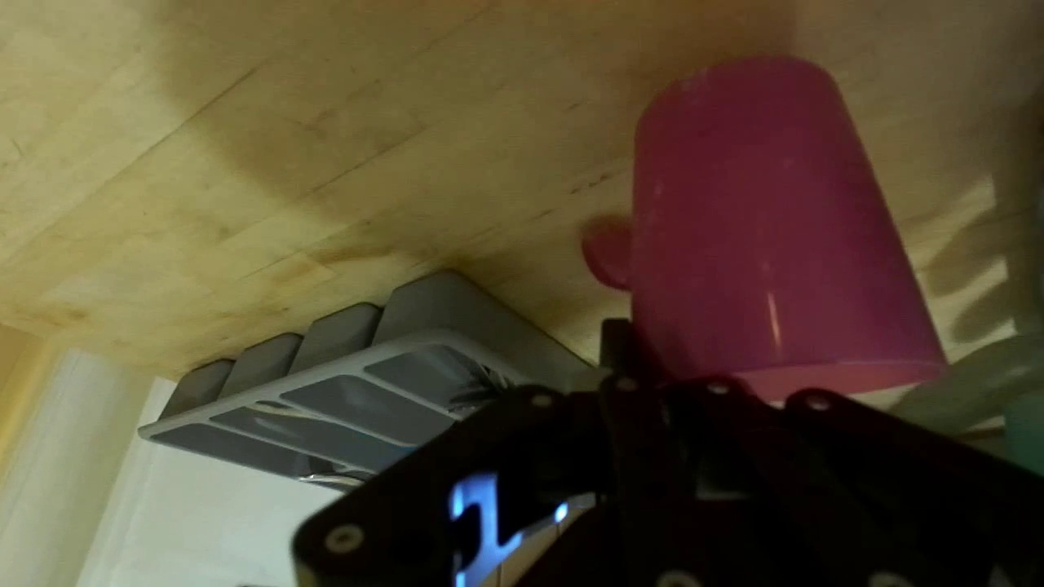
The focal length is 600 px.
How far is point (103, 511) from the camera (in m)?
1.23
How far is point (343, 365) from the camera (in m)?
0.27
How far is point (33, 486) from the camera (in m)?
1.18
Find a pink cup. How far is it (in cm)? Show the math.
Pixel: (763, 270)
Edges: (632, 298), (882, 198)
Apparent size = √((882 - 632)² + (298 - 198)²) = 269 px
Actual size ≈ 6.7 cm
Distance from the camera = focal length · actual size / apparent size = 600 · 6.7 / 269 = 14.9 cm
